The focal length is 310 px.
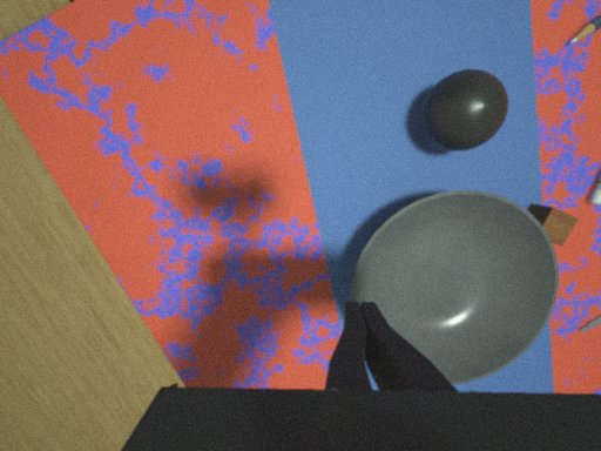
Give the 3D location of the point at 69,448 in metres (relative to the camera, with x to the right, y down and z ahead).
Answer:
(-0.944, 0.910, 1.250)

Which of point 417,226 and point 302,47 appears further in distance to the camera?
point 417,226

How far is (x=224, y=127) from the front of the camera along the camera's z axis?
0.266 metres

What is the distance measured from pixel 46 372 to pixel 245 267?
4.542 ft

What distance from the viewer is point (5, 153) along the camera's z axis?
3.294 ft

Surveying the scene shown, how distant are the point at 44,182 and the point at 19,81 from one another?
0.993 m

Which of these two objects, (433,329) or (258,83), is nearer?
(258,83)

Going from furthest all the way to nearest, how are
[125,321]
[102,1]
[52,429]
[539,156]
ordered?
[52,429]
[125,321]
[539,156]
[102,1]

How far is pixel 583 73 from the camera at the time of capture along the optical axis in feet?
0.855

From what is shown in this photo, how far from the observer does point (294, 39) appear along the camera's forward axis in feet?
0.825

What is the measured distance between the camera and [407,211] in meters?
0.247

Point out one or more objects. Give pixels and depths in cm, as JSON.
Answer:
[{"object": "ball", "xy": [465, 109], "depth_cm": 21.1}, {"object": "block", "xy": [554, 222], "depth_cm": 26.0}, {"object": "bowl", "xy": [461, 280], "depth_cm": 29.4}]

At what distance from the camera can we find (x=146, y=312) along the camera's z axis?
11.84 inches

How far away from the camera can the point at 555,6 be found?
25.0 cm

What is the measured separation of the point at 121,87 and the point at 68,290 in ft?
3.771

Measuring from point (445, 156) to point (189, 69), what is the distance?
0.767 ft

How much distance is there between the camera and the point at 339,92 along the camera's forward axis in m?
0.261

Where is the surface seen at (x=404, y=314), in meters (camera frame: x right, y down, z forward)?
(0.102, 0.087, 0.300)
